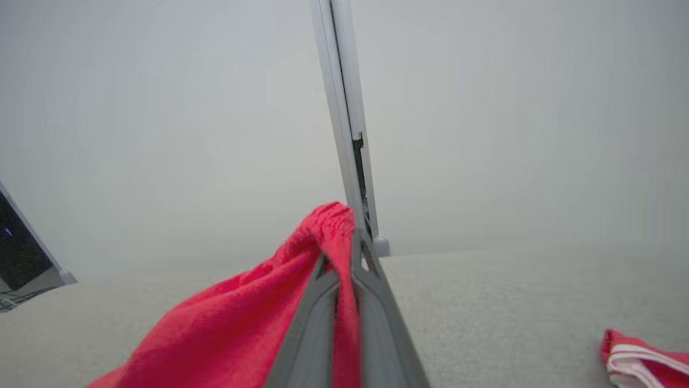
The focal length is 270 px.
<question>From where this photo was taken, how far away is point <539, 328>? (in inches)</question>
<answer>~9.0 inches</answer>
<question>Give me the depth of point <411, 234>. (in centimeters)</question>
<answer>~56.5 centimeters</answer>
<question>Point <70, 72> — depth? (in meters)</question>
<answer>~0.460 meters</answer>
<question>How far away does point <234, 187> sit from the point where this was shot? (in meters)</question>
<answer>~0.556 meters</answer>
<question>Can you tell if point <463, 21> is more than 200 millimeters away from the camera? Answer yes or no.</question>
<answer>yes</answer>
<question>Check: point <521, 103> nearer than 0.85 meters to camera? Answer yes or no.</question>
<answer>yes</answer>
